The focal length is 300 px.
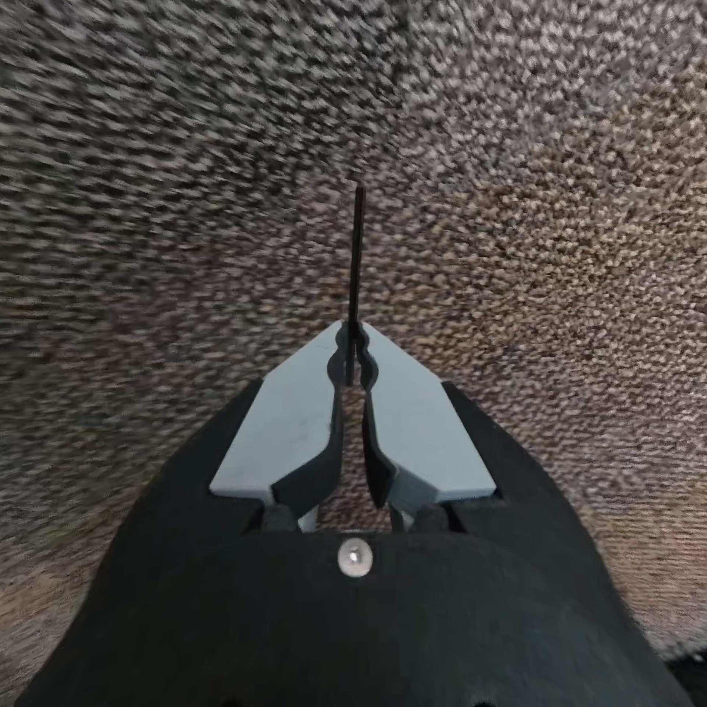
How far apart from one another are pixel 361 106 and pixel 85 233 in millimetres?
148

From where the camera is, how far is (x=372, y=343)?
4.40 inches

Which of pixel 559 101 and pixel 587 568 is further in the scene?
pixel 559 101

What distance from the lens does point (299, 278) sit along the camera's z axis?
0.530 feet

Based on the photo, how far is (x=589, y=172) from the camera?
15.0 cm

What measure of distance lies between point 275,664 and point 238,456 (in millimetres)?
40

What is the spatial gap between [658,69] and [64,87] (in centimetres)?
26.5

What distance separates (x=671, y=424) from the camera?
0.679 ft

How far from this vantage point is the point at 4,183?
139mm

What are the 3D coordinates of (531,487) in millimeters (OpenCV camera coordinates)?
(39, 29, 64)

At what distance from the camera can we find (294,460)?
69 millimetres

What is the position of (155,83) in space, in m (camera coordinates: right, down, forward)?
(-0.086, -0.118, 0.129)

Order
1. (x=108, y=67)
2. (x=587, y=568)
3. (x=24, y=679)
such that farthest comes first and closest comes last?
(x=24, y=679) → (x=108, y=67) → (x=587, y=568)

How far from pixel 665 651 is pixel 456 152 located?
503mm

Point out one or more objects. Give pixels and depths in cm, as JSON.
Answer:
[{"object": "thin black rod", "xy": [357, 260], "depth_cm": 13.2}, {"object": "carpet", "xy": [535, 229], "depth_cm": 15.9}]

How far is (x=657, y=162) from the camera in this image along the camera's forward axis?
0.150 metres

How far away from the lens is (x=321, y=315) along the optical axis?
169mm

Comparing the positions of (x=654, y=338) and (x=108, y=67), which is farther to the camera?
(x=654, y=338)
